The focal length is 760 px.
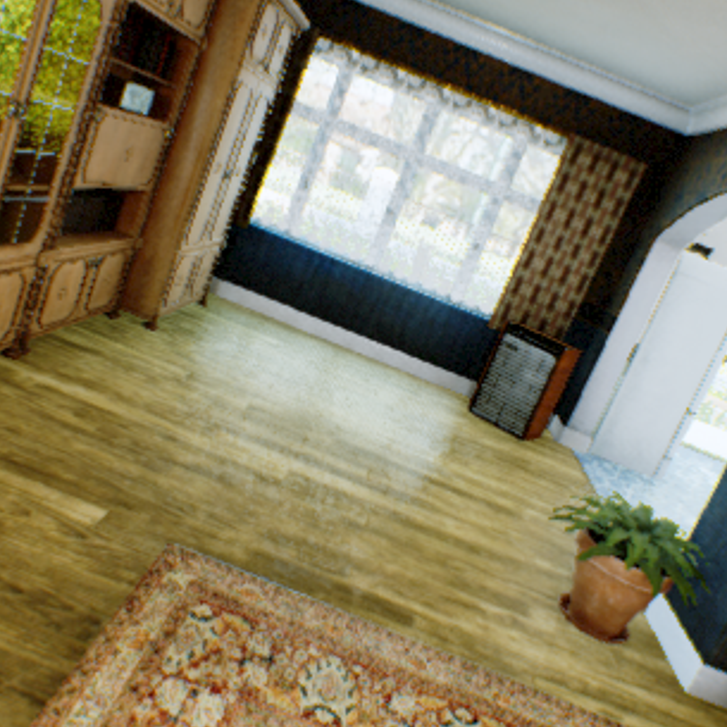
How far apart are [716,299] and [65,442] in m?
5.69

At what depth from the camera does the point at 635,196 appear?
6.97m

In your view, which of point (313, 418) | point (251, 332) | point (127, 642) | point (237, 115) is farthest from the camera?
point (251, 332)

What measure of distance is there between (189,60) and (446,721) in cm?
434

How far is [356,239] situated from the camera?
20754 mm

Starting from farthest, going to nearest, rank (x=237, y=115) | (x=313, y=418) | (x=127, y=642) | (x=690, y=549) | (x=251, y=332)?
(x=251, y=332) → (x=237, y=115) → (x=313, y=418) → (x=690, y=549) → (x=127, y=642)

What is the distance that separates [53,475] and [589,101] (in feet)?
18.6

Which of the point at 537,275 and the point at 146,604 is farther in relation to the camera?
the point at 537,275

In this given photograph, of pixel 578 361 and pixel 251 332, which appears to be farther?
pixel 578 361

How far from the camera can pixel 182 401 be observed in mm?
4540

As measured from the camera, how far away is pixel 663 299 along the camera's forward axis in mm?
6863

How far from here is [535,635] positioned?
350 centimetres

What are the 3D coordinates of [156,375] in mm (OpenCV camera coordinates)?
(-1291, 71, 4783)

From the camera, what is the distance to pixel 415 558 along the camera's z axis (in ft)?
12.3

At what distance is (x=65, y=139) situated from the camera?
3.82 meters

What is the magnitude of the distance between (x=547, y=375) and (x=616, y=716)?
3.73 m

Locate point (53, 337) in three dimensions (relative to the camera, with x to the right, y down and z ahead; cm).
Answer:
(-191, -17, 473)

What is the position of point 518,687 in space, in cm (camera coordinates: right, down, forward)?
(60, 126, 298)

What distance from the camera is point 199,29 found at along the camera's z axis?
493cm

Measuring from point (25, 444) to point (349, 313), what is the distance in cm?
435

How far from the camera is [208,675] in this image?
2.38 meters

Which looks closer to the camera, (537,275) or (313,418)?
(313,418)

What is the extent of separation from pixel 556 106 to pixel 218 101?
3.24 m
